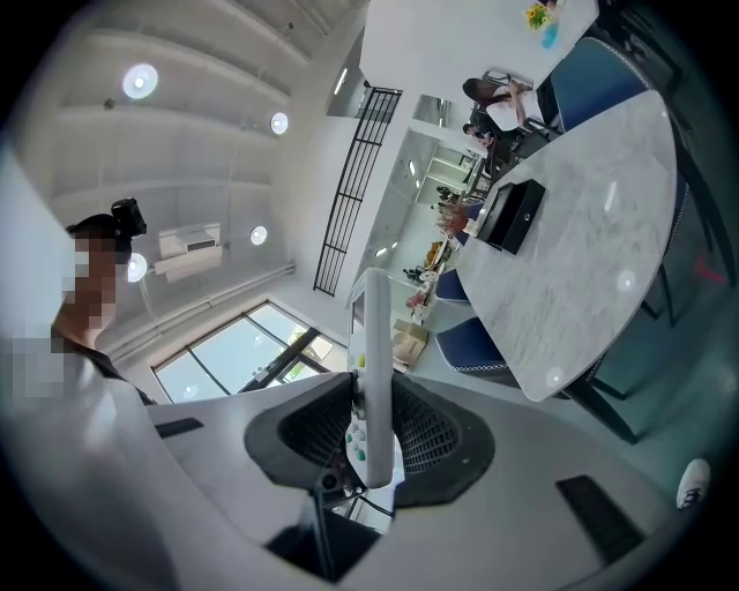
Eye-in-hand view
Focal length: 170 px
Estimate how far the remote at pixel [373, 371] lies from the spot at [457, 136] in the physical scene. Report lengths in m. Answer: Around 4.601m.
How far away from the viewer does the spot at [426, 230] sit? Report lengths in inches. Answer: Roughly 228.0in from the viewpoint.
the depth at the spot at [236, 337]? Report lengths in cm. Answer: Roughly 353.3cm from the viewpoint.
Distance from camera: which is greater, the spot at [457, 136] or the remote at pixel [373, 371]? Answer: That's the spot at [457, 136].
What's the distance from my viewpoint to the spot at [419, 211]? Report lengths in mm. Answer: Around 5653mm.
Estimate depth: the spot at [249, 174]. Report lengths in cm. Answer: I'd say 361.9cm.
